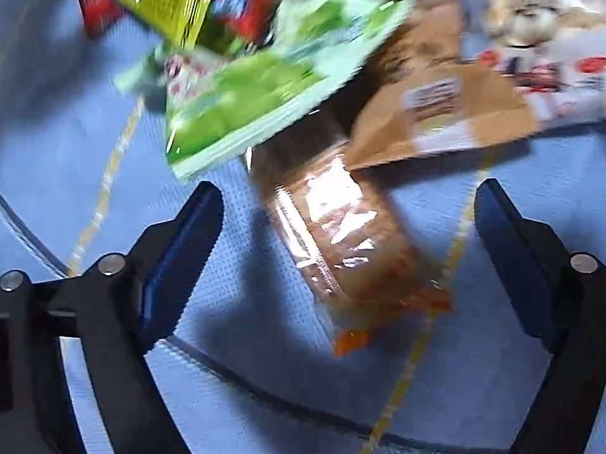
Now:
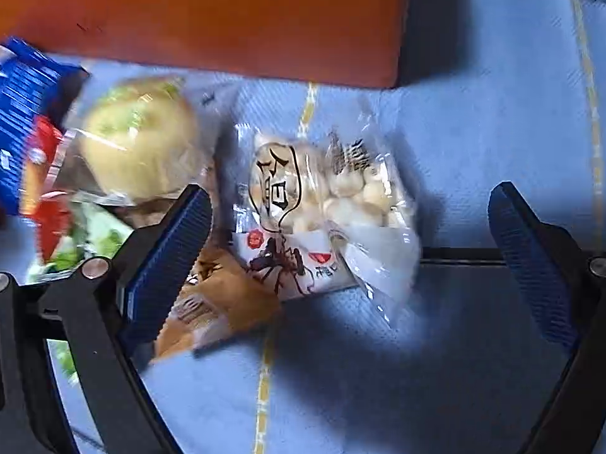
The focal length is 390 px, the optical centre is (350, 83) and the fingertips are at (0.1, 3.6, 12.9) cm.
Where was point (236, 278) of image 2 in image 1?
[492, 77]
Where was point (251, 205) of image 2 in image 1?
[487, 27]
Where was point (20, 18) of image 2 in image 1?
out of view
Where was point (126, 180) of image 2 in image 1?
out of view
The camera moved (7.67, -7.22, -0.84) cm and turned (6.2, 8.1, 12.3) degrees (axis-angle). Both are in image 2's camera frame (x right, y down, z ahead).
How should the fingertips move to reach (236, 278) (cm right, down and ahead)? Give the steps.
Same point in image 1: (492, 77)
Lens distortion: too large to triangulate
Depth by eye ≈ 13.6 cm
Right of the camera ≈ -4.6 cm
Down from the camera ≈ 7.7 cm
Offset = (right, down, depth) - fingertips = (-4.6, 7.7, 13.6) - (0.1, 3.6, 12.9) = (-4.7, 4.1, 0.7) cm
If I closed now, would that point be between the fingertips? no
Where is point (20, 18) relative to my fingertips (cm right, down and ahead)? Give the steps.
Same point in image 1: out of view, so can't triangulate
Depth by eye ≈ 16.6 cm
Right of the camera ≈ -19.6 cm
Down from the camera ≈ -3.9 cm
Offset = (right, down, depth) - fingertips = (-19.6, -3.9, 16.6) - (0.1, 3.6, 12.9) = (-19.7, -7.5, 3.7) cm
If I closed now, would that point be between the fingertips? no
